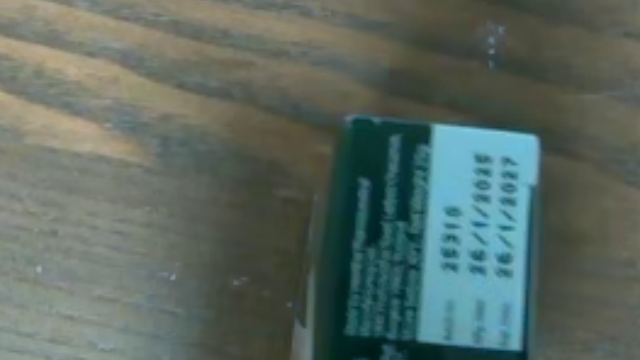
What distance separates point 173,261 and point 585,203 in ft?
0.268

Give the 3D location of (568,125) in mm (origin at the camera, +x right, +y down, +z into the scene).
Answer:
(50, -11, 158)

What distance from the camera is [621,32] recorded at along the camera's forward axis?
16.0cm

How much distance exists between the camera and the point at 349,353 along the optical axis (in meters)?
0.087

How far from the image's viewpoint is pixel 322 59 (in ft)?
0.532

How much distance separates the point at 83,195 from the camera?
0.526ft

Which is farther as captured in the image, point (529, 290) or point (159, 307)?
point (159, 307)

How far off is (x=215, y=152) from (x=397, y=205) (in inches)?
3.03

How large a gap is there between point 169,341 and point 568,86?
94 mm

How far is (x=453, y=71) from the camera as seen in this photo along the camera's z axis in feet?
0.527

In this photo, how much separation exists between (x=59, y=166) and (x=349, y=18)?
67mm

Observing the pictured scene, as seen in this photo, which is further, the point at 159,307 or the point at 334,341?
the point at 159,307

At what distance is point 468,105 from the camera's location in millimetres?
159

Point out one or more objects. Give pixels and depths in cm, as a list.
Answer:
- dark green box (414, 312): 8.8 cm

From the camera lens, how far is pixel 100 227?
159mm

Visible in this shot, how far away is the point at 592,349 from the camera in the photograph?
5.95 inches

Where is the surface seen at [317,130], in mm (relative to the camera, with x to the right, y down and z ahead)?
(-1, -10, 160)
